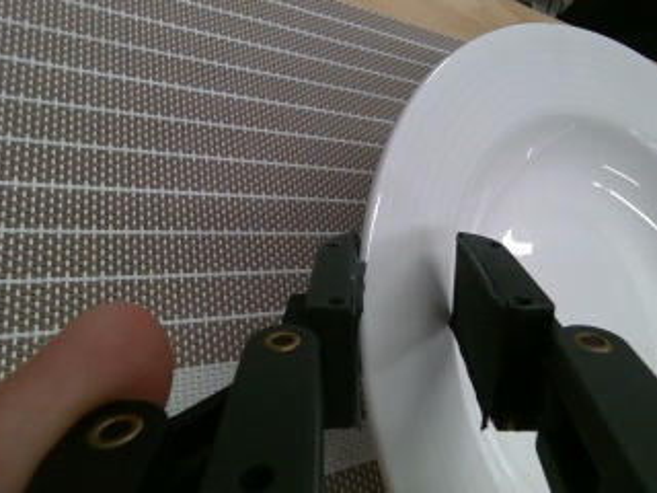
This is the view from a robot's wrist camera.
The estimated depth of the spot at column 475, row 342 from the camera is 83mm.
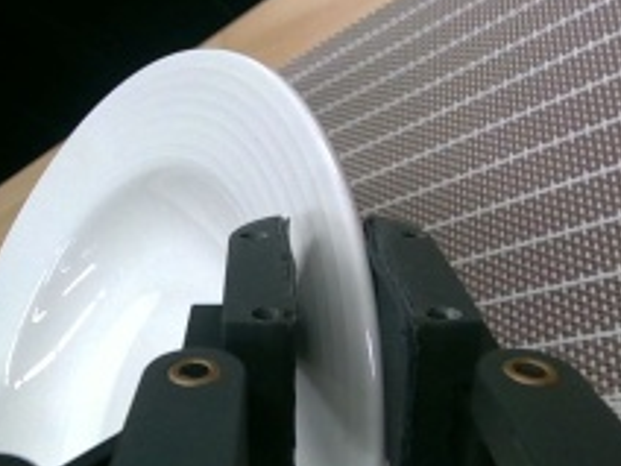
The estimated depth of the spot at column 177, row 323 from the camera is 189mm.
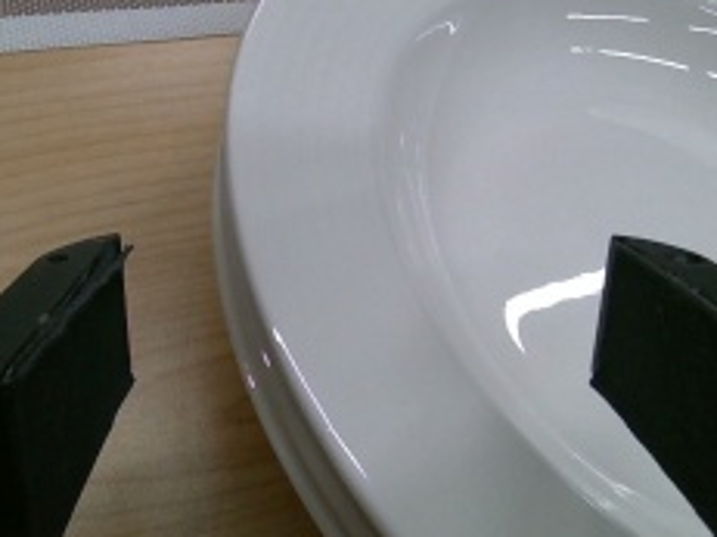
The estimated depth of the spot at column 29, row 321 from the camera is 71mm.
